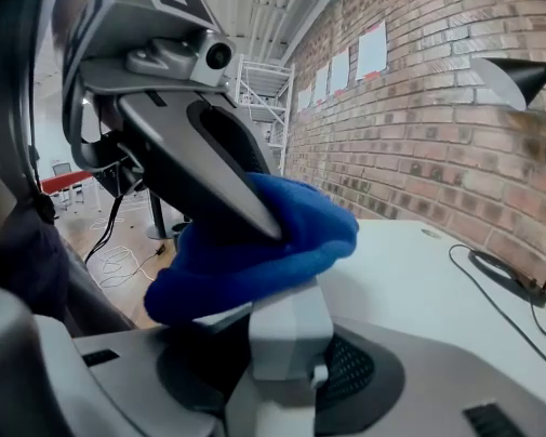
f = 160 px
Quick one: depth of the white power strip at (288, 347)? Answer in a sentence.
The range from the camera to the white power strip at (288, 347) is 0.051 m.

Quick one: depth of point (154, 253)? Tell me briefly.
The range from the camera to point (154, 253) is 1.312 m.

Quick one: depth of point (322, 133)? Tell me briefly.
The range from the camera to point (322, 133) is 1.030 m.

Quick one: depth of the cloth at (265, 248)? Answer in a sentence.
The range from the camera to the cloth at (265, 248) is 0.094 m.

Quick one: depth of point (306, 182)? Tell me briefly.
The range from the camera to point (306, 182) is 1.323 m.

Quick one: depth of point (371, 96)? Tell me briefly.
The range from the camera to point (371, 96) is 0.578 m.

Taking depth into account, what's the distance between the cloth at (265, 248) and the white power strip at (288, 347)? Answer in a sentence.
Measured point to point, the cloth at (265, 248) and the white power strip at (288, 347) are 0.054 m apart.

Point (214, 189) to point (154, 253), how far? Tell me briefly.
Going straight from point (214, 189) to point (154, 253) covers 1.664 m.

